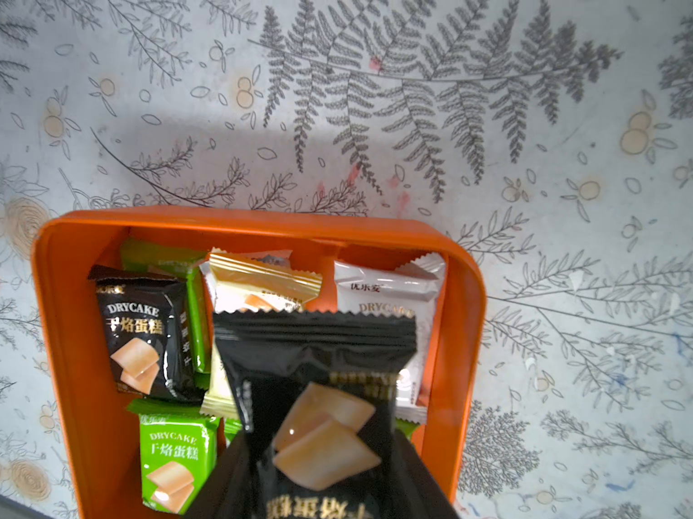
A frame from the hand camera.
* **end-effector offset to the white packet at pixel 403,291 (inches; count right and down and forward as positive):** (1.5, -0.6, 2.5)
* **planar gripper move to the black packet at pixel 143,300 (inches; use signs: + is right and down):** (-3.6, -0.3)
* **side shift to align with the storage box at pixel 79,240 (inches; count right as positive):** -4.5
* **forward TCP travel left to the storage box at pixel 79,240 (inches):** 2.8
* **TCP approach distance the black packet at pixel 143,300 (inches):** 2.7
